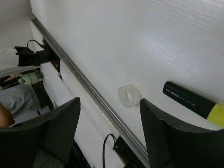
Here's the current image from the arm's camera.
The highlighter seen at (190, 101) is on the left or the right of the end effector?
right

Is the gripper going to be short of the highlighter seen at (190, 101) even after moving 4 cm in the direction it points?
no

